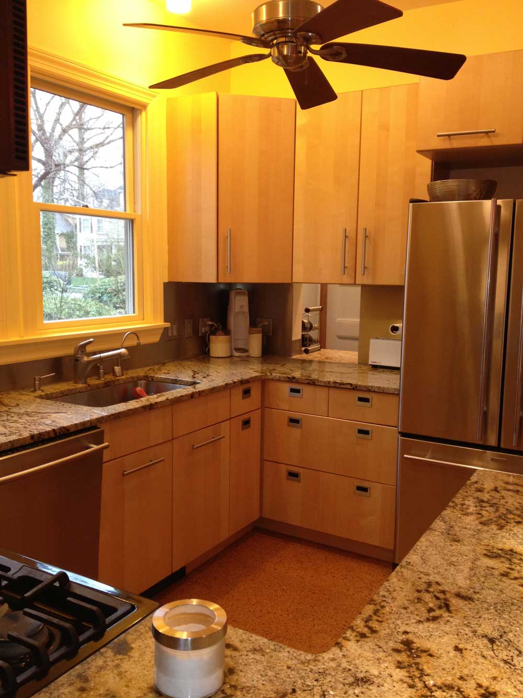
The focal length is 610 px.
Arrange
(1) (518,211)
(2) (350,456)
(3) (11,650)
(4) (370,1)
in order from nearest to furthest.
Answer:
1. (3) (11,650)
2. (4) (370,1)
3. (1) (518,211)
4. (2) (350,456)

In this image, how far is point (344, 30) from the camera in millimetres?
1506

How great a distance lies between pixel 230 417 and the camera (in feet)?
10.2

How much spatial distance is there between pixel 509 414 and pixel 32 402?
200 cm

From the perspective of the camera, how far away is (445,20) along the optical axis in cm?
327

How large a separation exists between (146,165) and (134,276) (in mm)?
603

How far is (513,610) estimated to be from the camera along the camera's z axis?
1005 millimetres

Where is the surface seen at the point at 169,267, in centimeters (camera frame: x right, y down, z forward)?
(-53, -47, 354)

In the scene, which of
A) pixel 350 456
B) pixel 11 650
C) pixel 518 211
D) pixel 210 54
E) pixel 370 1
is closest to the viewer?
pixel 11 650

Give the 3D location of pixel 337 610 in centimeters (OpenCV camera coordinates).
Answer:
(33, 115, 270)

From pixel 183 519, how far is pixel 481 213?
1894 mm

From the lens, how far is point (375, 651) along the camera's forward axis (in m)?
0.88

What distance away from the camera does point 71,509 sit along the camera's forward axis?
216 centimetres

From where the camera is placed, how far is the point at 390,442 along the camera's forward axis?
305 centimetres

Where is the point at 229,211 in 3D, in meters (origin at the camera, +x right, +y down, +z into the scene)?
(-0.18, -0.77, 3.42)

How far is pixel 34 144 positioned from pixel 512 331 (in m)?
2.25

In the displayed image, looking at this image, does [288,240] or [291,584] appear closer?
[291,584]

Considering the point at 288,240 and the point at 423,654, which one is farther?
the point at 288,240

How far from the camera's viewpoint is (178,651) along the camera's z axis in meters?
0.71

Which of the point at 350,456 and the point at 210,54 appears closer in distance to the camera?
the point at 350,456

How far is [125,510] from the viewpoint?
250 cm

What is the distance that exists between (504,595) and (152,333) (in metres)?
2.64

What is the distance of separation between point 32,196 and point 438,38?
227 centimetres
